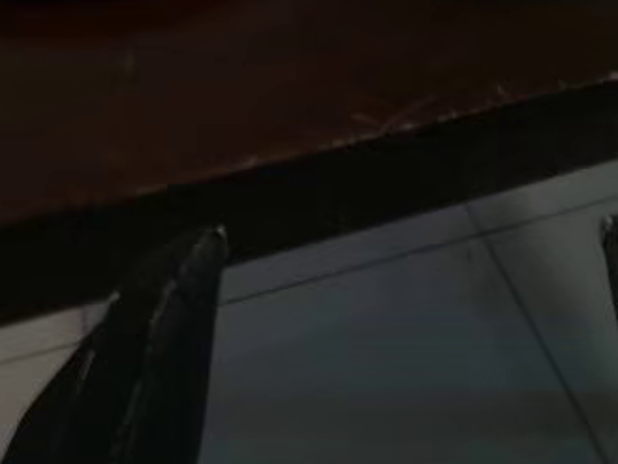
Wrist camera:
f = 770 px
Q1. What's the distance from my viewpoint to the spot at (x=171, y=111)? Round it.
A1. 23 centimetres, roughly.

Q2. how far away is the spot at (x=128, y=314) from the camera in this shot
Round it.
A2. I'd estimate 9 centimetres.

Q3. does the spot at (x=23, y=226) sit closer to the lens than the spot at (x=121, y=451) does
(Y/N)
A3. N

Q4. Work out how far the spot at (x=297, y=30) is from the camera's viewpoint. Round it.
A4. Roughly 26 centimetres from the viewpoint.

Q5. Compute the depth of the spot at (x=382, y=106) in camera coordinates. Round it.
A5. Roughly 23 centimetres from the viewpoint.

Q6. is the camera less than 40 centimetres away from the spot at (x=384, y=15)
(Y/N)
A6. Y

